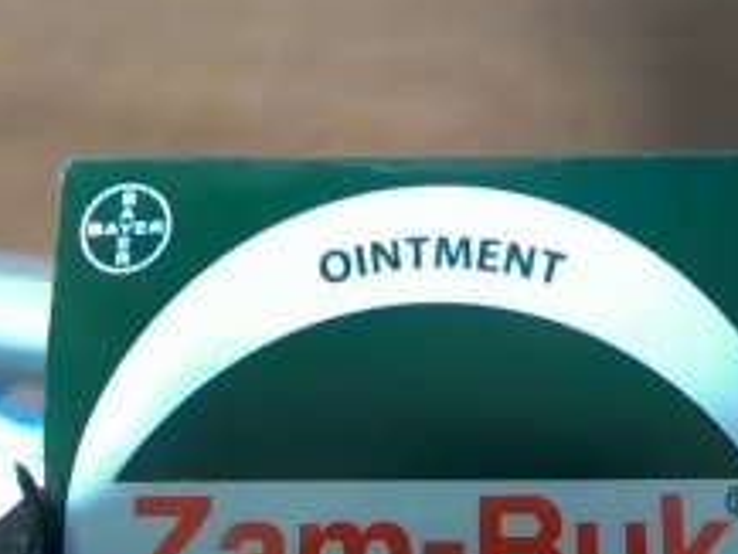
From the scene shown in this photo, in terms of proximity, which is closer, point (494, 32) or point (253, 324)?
point (253, 324)

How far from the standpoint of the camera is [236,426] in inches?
3.28

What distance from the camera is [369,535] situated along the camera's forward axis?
3.17 inches

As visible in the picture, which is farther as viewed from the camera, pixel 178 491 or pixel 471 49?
pixel 471 49

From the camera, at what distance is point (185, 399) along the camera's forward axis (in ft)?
0.28

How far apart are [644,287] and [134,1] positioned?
24.7 cm

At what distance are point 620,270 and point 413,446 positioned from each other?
0.80 inches

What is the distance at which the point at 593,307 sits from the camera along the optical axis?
0.08m

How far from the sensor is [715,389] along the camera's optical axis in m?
0.08

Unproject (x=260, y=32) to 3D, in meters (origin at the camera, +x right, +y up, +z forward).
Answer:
(-0.028, 0.065, 0.294)

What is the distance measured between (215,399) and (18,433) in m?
0.18

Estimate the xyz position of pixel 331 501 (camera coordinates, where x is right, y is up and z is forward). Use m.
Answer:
(-0.002, -0.016, 0.081)

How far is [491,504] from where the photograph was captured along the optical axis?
3.14 inches

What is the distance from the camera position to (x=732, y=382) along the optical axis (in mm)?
80

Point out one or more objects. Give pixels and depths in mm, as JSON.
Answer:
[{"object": "green Zam-Buk ointment box", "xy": [450, 477], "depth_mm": 81}]

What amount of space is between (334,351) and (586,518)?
0.072 feet

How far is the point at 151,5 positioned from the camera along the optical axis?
301 mm

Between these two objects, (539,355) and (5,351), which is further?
(5,351)
